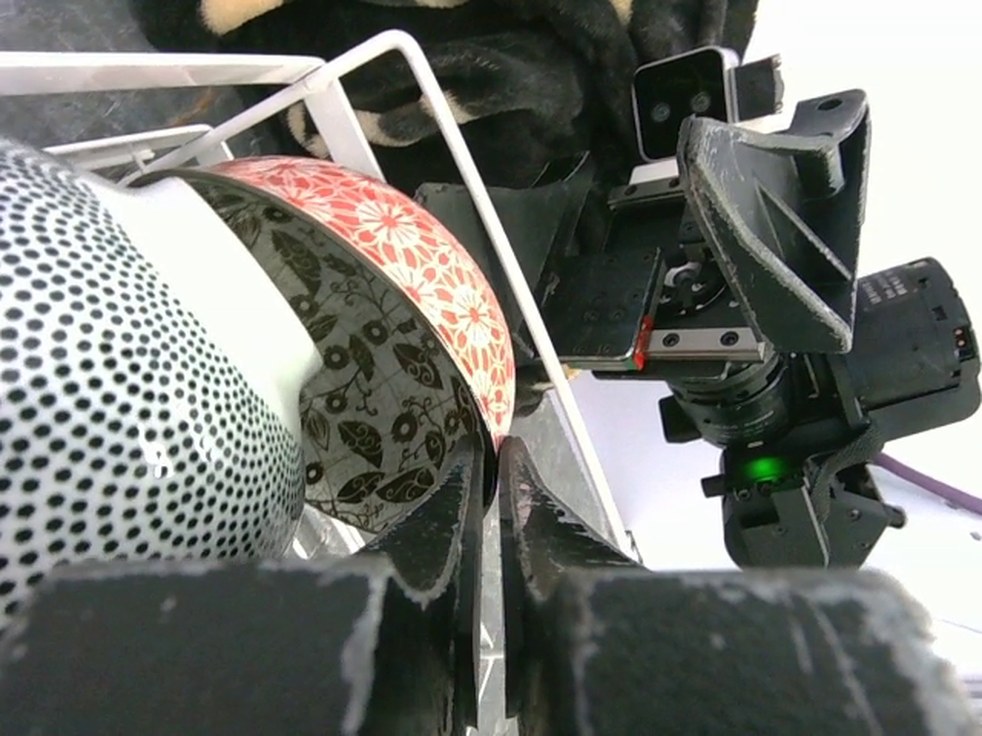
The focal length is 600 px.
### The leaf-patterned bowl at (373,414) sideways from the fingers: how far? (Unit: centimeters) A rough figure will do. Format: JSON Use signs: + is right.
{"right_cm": -4}

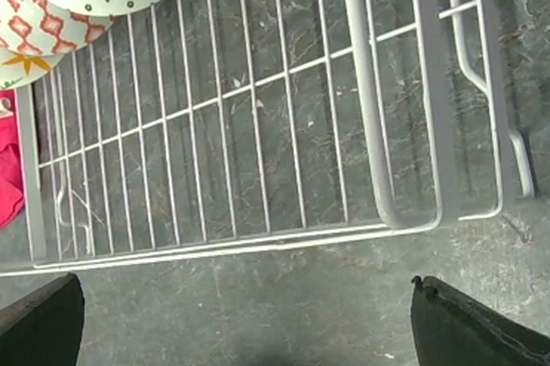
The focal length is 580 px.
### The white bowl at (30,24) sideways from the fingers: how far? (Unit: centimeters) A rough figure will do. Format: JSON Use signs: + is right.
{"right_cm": -14}

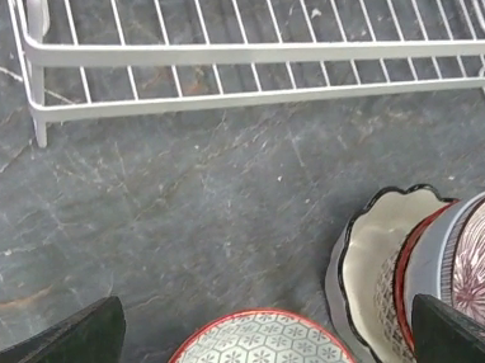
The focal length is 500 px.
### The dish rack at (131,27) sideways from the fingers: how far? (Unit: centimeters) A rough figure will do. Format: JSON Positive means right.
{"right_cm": -9}

